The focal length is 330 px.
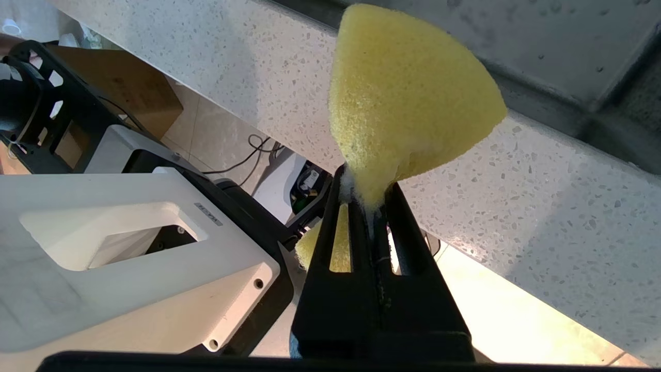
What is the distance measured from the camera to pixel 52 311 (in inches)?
7.08

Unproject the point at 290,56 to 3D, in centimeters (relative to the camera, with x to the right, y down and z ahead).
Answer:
(-3.3, -10.5, 26.4)

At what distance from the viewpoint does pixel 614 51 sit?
0.330 meters

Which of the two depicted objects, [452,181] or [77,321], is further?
[452,181]

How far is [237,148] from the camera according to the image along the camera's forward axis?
144.9cm

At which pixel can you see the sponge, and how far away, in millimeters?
(408, 97), 107 millimeters

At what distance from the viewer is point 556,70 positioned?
348 mm

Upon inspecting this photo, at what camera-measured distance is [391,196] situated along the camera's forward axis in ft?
0.387

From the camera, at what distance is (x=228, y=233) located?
36.4cm

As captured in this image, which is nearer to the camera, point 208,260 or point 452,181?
point 452,181

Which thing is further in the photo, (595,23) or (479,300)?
(479,300)

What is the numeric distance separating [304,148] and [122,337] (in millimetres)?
188

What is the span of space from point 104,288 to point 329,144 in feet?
0.606

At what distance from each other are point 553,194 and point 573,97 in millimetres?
207

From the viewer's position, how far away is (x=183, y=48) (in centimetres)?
31.2

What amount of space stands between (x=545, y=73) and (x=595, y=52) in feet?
0.148

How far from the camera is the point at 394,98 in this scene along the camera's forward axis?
10.7 centimetres

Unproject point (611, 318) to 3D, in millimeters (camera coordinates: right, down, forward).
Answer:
(178, 82, 210)
